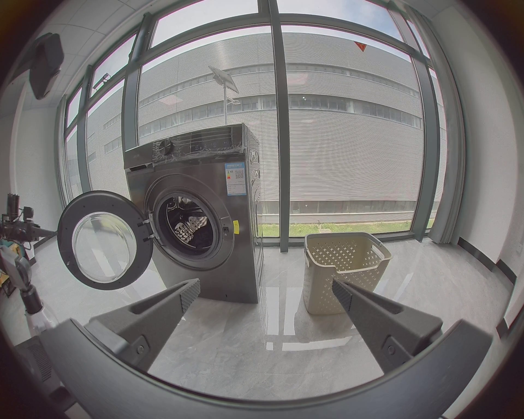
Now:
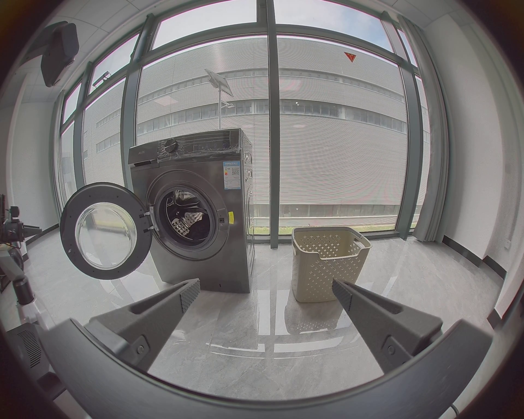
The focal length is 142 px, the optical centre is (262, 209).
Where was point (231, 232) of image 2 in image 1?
[237, 240]
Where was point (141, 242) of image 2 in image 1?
[141, 252]
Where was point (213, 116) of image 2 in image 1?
[219, 114]
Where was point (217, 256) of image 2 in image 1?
[222, 266]
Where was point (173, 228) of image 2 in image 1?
[175, 235]
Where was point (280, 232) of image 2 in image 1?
[290, 234]
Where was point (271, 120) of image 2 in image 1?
[279, 115]
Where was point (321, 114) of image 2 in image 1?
[330, 108]
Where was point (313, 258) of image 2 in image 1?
[329, 272]
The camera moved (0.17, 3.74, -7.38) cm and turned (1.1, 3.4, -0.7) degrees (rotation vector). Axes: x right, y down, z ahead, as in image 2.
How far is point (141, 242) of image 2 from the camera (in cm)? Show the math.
Match in image 1: (141, 252)
Lens distortion: too large to triangulate
Depth by eye ~ 55.4 cm
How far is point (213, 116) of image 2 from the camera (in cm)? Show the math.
Match in image 1: (219, 114)
Lens distortion: too large to triangulate
Depth by eye ~ 103.9 cm
